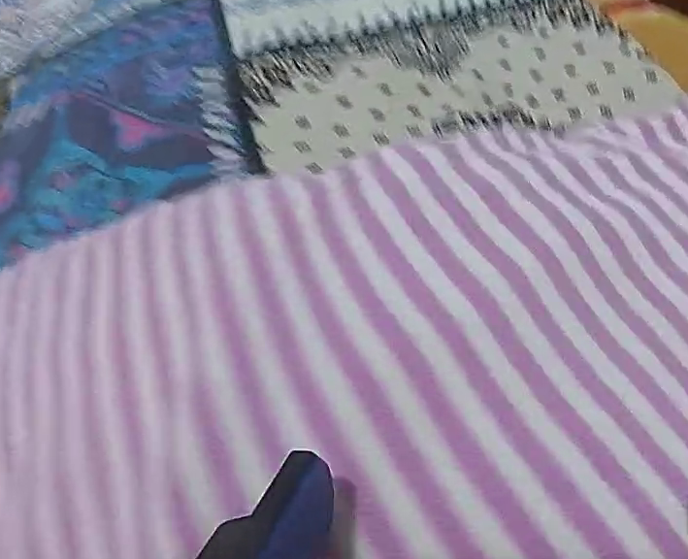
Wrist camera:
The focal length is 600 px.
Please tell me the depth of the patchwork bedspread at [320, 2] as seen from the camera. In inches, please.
approx. 13.4 inches

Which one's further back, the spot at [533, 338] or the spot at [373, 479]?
the spot at [533, 338]

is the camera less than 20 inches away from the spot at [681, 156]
yep

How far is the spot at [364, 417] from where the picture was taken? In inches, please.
approx. 5.8 inches

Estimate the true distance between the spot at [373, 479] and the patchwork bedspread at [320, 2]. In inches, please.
approx. 11.8 inches

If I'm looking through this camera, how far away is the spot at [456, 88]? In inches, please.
approx. 11.8 inches

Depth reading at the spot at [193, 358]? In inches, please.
approx. 6.7 inches

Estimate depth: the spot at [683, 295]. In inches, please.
approx. 6.5 inches

